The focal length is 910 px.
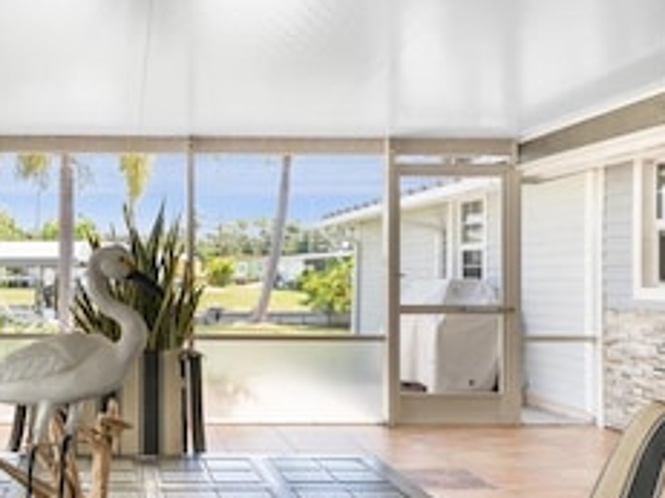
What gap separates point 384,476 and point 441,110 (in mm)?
5235

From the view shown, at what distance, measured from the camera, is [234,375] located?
8.12m

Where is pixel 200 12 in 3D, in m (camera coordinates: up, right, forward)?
(1.12, -0.65, 4.43)

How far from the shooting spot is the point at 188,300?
3.29 metres

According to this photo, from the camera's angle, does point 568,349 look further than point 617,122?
Yes

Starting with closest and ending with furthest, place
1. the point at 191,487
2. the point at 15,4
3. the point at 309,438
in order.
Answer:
1. the point at 191,487
2. the point at 15,4
3. the point at 309,438

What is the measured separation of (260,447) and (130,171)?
296cm

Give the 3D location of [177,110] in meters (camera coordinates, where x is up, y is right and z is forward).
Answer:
(1.03, -1.17, 6.80)

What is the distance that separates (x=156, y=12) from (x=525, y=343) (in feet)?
19.7

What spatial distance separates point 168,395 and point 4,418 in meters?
4.89

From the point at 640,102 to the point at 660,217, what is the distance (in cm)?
113

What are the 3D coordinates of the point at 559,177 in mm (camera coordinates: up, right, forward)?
(609, 1924, 8876)

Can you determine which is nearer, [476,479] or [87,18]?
[87,18]

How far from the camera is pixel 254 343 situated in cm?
820

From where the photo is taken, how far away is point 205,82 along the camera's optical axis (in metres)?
5.90

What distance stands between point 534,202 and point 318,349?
8.96 feet

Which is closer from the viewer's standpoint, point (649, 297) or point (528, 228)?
point (649, 297)

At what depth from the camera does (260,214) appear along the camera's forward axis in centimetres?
821

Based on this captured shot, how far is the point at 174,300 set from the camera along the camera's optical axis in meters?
3.30

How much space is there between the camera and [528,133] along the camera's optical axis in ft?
27.6

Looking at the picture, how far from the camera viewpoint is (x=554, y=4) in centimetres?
474

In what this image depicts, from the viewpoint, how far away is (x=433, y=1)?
4.55m

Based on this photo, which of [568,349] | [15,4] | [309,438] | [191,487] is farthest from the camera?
[568,349]
